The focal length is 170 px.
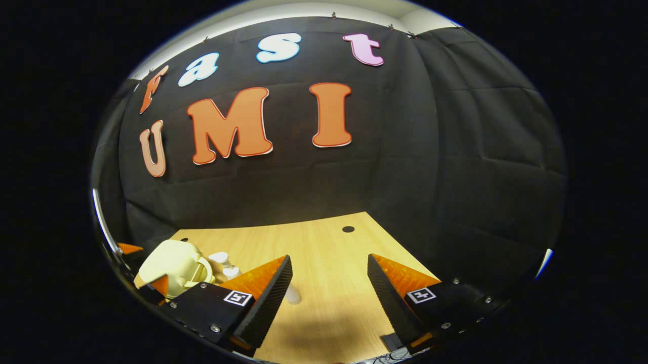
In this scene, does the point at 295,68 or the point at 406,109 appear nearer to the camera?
the point at 295,68

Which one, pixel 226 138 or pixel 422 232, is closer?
pixel 226 138

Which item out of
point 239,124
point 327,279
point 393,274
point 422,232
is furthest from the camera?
point 422,232

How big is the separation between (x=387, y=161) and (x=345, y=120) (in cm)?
30.1

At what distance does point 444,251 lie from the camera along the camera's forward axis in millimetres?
593

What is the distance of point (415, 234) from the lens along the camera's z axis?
0.705 m

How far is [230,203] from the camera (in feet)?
2.118

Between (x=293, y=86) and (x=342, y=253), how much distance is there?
2.367 ft

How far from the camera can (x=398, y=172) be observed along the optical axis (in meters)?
0.707

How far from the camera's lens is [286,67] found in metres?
0.463

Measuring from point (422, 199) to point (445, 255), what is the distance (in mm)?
377

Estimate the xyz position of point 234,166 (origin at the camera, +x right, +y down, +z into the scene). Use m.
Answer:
(-0.370, -0.091, 0.586)

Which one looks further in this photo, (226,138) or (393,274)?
(226,138)

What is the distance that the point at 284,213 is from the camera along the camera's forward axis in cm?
71.8

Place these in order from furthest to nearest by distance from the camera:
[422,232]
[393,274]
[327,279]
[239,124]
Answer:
[422,232], [239,124], [327,279], [393,274]

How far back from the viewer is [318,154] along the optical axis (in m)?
0.644

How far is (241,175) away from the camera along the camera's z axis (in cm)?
60.8

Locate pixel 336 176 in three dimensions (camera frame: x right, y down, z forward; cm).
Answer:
(5.2, -4.9, 69.9)

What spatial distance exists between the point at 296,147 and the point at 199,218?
648 mm

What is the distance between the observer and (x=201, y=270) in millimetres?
323

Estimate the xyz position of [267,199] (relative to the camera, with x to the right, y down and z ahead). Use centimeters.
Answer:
(-25.3, 6.6, 67.4)

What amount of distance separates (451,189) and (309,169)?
633 millimetres

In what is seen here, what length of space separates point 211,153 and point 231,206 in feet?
0.932
